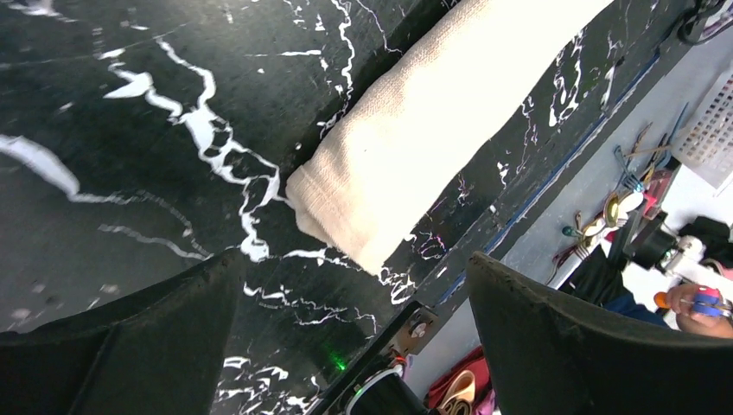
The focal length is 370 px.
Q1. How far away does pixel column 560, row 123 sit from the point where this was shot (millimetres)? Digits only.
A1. 336

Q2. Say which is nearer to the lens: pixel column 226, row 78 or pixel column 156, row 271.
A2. pixel column 226, row 78

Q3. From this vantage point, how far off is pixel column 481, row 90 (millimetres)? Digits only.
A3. 184

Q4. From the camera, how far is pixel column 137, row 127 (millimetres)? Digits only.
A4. 126

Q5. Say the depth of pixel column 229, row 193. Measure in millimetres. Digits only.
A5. 162

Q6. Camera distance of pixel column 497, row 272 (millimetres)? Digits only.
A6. 118

